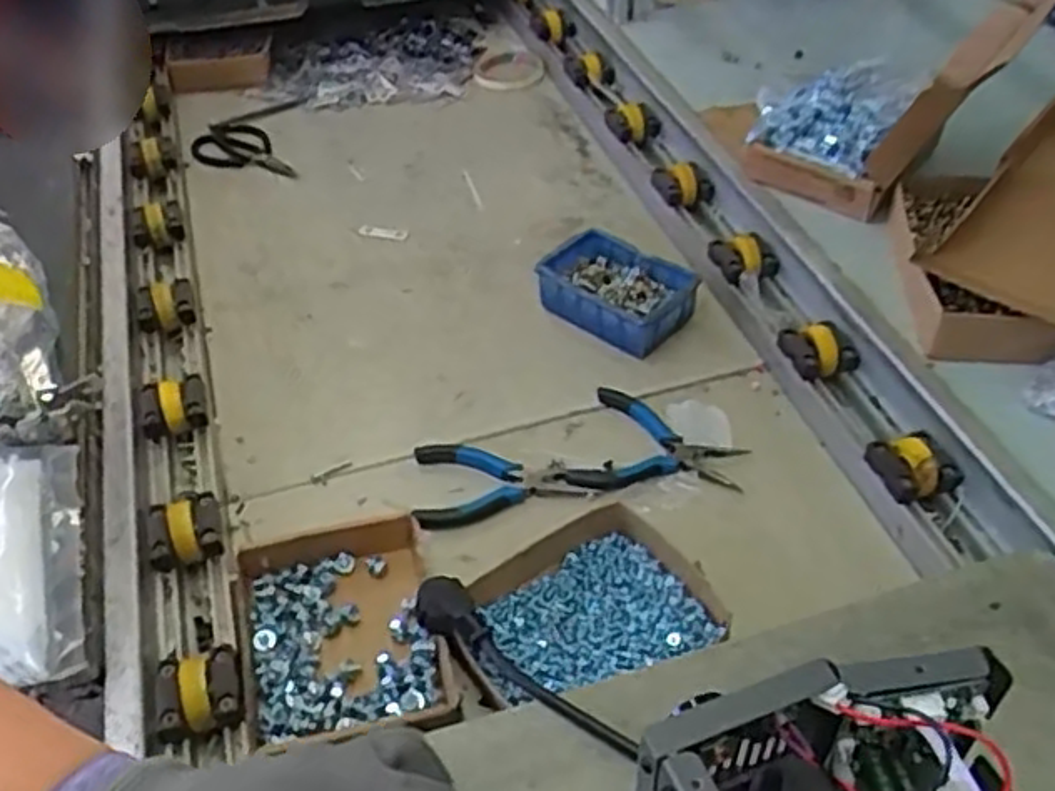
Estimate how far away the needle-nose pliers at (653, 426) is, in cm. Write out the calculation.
Edges: (597, 391), (750, 452)
True size across the line of sight ≈ 14.1 cm
Size in pixels = √((750 − 597)² + (452 − 391)²) = 165 px
Focal length ≈ 980 px
Distance from the camera = focal length × true size ÷ size in pixels = 980 × 14.1 ÷ 165 = 83.7 cm
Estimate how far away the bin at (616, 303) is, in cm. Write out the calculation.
Edges: (545, 255), (684, 325)
True size across the line of sight ≈ 15.3 cm
Size in pixels = √((684 − 545)² + (325 − 255)²) = 156 px
Distance from the camera = focal length × true size ÷ size in pixels = 980 × 15.3 ÷ 156 = 96.1 cm
